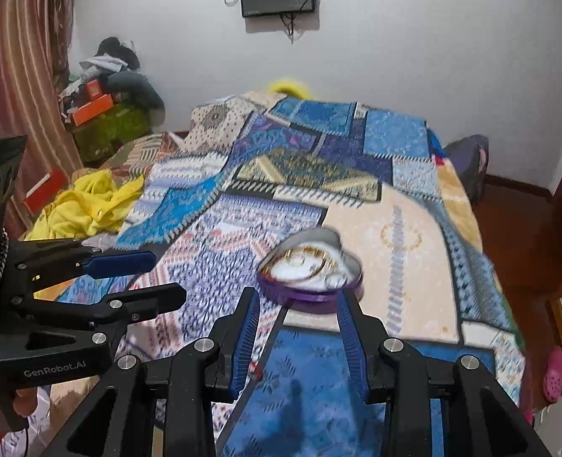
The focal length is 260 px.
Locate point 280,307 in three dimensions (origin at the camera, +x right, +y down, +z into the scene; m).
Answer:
(-0.001, 0.077, 0.247)

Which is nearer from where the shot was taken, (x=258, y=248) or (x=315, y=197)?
(x=258, y=248)

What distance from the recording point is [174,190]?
59.6 centimetres

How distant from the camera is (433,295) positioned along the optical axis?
0.219m

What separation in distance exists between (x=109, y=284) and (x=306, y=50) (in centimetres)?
143.2

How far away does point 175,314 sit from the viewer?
0.773 feet

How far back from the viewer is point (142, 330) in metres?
0.211

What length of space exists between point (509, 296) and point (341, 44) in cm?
151.1

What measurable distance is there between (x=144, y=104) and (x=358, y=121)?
1488 millimetres

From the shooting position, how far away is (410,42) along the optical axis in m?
0.989

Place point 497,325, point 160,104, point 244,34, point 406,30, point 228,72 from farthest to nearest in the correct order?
point 160,104
point 228,72
point 244,34
point 406,30
point 497,325

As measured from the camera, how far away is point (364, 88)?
4.107 feet

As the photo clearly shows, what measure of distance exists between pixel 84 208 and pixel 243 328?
2.327ft

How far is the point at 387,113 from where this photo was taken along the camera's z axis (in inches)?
28.13

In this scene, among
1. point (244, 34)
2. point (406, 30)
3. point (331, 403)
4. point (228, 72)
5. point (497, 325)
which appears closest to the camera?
point (331, 403)

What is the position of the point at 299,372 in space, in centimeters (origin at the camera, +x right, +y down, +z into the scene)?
(1.4, 11.7, 18.9)

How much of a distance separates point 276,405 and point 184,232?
9.68 inches

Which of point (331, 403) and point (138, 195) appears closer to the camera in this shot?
point (331, 403)

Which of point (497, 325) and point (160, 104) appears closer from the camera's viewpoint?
point (497, 325)

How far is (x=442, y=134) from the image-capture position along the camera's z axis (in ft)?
4.225

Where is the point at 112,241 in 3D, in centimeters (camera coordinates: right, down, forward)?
(-41.7, 3.0, 54.6)

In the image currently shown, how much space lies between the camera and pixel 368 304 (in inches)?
8.97

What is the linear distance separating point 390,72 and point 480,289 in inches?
53.39
